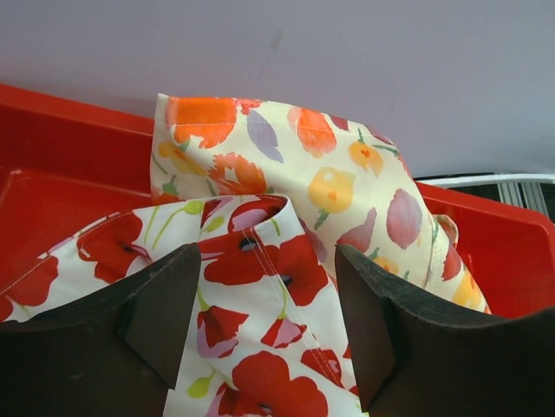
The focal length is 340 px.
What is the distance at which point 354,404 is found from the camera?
0.181 meters

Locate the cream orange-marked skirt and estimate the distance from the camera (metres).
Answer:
(329,165), 0.188 metres

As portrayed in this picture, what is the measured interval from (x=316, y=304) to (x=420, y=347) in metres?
0.151

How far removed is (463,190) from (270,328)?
0.990 ft

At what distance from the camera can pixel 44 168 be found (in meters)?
0.237

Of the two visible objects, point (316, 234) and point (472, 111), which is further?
point (472, 111)

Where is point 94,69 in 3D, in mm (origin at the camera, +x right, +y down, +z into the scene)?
(-112, -86, 202)

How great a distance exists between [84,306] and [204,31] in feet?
0.528

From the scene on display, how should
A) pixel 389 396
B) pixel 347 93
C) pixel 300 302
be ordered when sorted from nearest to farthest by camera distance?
pixel 389 396, pixel 300 302, pixel 347 93

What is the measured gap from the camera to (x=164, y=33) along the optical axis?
0.185 metres

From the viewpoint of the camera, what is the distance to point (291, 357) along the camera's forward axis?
0.194m

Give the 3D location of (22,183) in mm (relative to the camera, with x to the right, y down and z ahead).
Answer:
(-180, -21, 234)

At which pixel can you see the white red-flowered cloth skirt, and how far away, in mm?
(260, 382), 172 mm

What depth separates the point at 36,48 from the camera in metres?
0.186

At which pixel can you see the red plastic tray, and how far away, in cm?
[52, 148], 21.7 cm

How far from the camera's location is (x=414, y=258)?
7.41 inches

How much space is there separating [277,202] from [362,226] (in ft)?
0.155

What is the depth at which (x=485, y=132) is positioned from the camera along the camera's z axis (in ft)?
1.010

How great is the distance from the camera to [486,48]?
20.9cm

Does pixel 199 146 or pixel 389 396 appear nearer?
pixel 389 396
